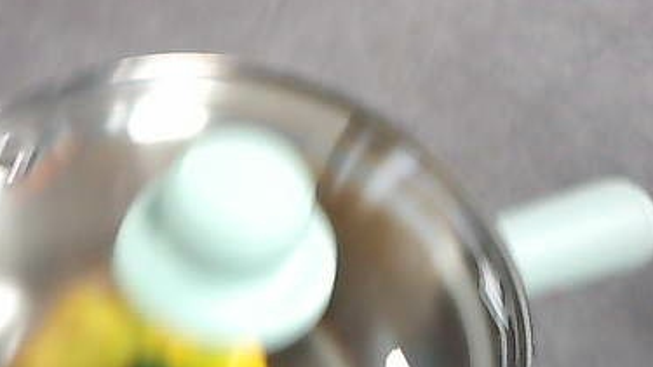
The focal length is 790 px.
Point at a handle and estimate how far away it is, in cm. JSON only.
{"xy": [573, 237], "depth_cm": 25.5}
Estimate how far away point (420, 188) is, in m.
0.220
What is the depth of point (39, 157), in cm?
21.5
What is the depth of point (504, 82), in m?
0.472
